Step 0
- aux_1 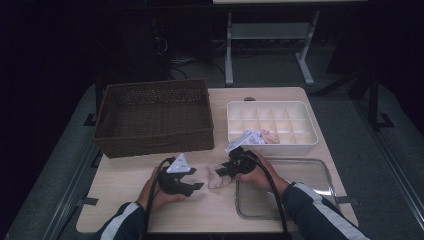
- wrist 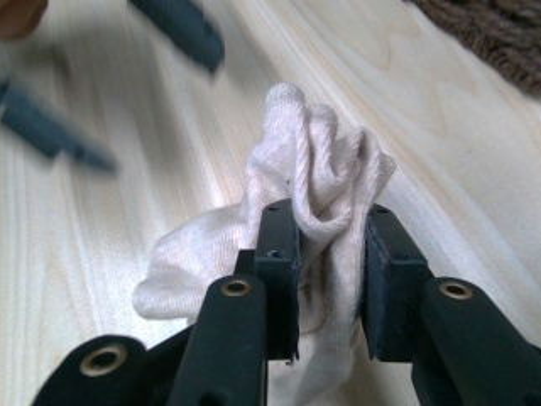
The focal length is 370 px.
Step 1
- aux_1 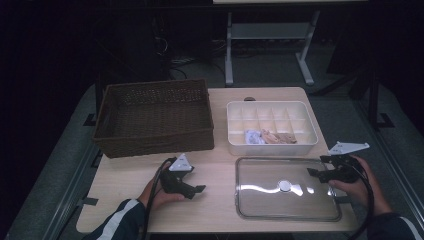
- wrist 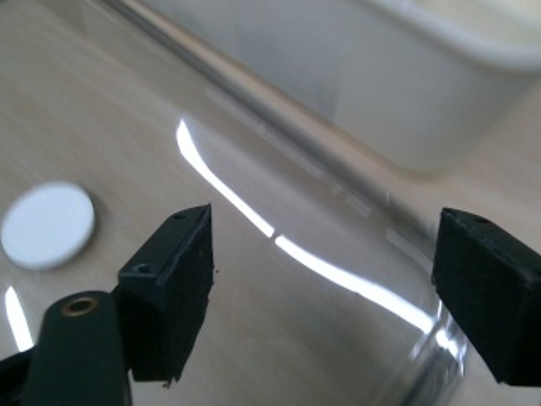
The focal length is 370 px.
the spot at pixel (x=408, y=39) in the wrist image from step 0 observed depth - 16.2 centimetres
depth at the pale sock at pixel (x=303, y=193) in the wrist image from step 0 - 8.7 centimetres
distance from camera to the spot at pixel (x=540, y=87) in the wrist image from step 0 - 12.7 centimetres
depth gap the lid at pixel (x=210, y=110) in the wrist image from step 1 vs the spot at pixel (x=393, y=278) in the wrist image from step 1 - 3.6 centimetres
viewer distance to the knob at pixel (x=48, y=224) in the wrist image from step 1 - 15.7 centimetres
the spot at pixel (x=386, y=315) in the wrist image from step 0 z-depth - 7.0 centimetres
